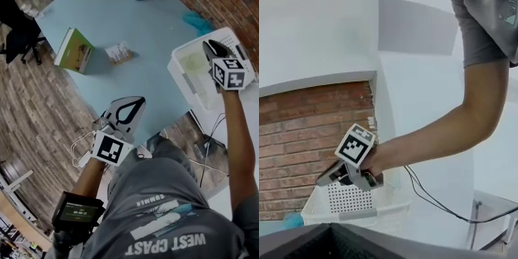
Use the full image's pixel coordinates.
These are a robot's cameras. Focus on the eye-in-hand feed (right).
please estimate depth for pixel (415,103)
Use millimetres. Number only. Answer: 596
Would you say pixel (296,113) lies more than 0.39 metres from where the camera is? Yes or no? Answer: Yes.
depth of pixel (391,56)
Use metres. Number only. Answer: 0.593
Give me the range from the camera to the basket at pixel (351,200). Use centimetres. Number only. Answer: 54.2
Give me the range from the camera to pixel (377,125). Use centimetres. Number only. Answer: 72.0
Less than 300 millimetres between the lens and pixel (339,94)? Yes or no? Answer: No.
